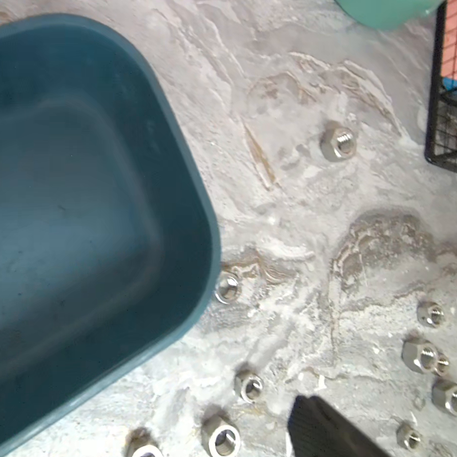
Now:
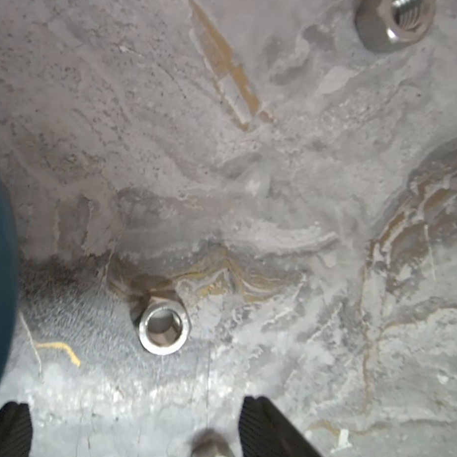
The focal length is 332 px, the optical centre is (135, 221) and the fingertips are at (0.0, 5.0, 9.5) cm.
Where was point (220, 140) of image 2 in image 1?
[256, 193]
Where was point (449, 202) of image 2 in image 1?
[371, 243]
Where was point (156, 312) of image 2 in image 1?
[225, 281]
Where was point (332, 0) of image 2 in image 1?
[309, 134]
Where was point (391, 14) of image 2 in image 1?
[336, 144]
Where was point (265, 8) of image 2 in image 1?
[278, 133]
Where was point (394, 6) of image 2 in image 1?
[338, 140]
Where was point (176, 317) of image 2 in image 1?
[234, 284]
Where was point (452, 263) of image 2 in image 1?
[375, 278]
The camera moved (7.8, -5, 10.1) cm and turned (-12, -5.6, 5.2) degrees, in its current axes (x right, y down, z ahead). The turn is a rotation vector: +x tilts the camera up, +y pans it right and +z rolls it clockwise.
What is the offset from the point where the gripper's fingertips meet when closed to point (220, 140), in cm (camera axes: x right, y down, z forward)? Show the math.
Match in image 1: (256, 193)
Lens distortion: small
Without the rotation = (256, 193) rotated by (12, 5.6, -5.2) degrees = (294, 104)
Shift in x = 294 - 220 = 74 px
Pixels from centre = 294 - 135 = 159 px
Depth = (focal length * move right - pixels from centre * move ahead) / shift = (332 * 7.8 - 159 * 10.1) / 74 = (2589.6 - 1605.9) / 74 = 983.7 / 74 = 13.3 cm
Right of the camera ≈ 3.4 cm
Down from the camera ≈ -3.0 cm
Offset = (right, down, depth) - fingertips = (3.4, -3.0, 13.3) - (0.0, 5.0, 9.5) = (3.4, -8.0, 3.8) cm
If I closed now, would that point be between the fingertips? no
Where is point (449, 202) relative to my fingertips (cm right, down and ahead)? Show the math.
Match in image 1: (371, 243)
Lens distortion: small, but non-square pixels can throw off triangulation
Depth by eye ≈ 15.3 cm
Right of the camera = (x - centre x) * depth / focal length = (449 - 135) * 15.3 / 332 = 14.5 cm
Down from the camera = (y - centre y) * depth / focal length = (202 - 221) * 15.3 / 332 = -0.9 cm
Offset = (right, down, depth) - fingertips = (14.5, -0.9, 15.3) - (0.0, 5.0, 9.5) = (14.5, -5.9, 5.8) cm
If I closed now, would that point be between the fingertips? no
